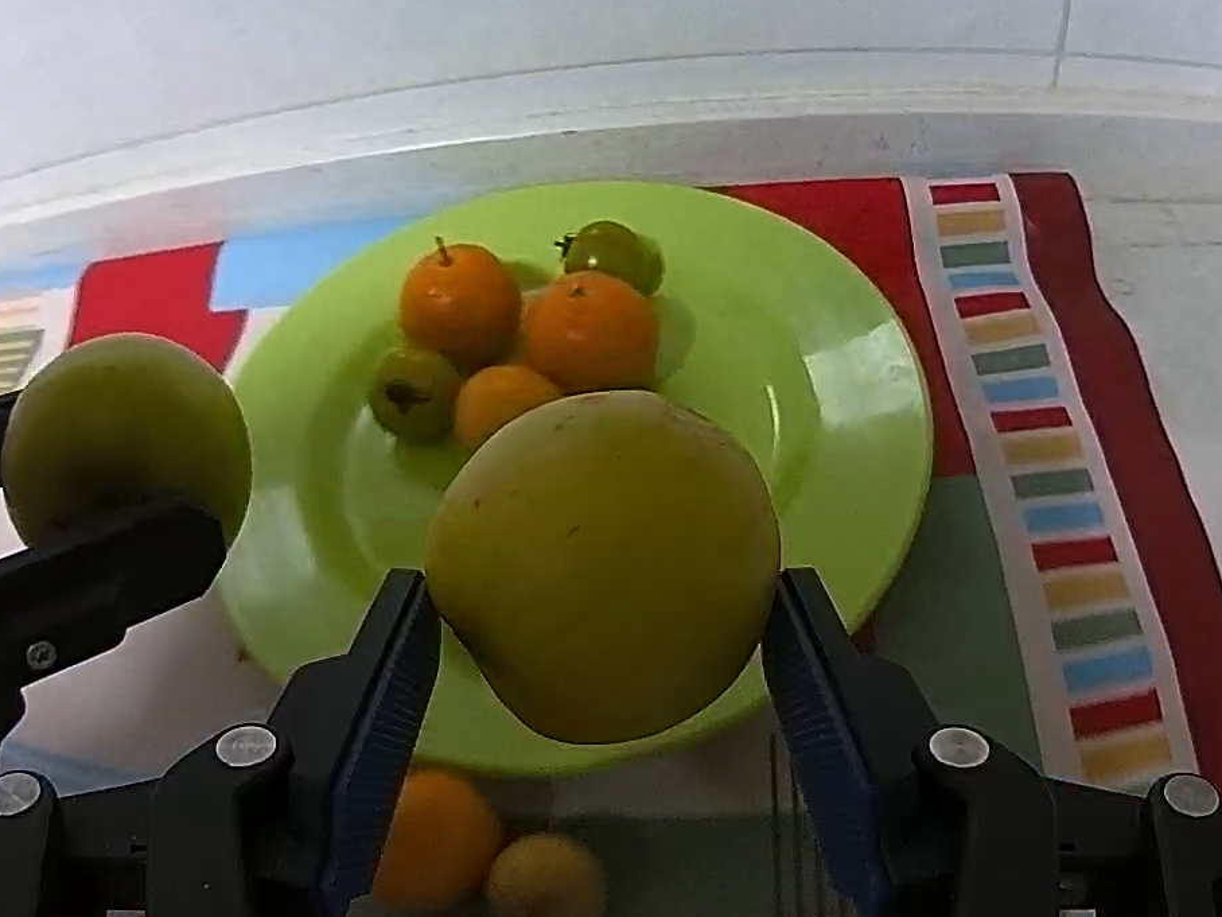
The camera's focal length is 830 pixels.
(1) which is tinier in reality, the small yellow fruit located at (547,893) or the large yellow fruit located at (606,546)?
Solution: the small yellow fruit
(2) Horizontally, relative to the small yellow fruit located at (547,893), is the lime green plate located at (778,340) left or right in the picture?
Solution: right
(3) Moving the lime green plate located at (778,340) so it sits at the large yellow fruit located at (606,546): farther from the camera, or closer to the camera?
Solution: closer
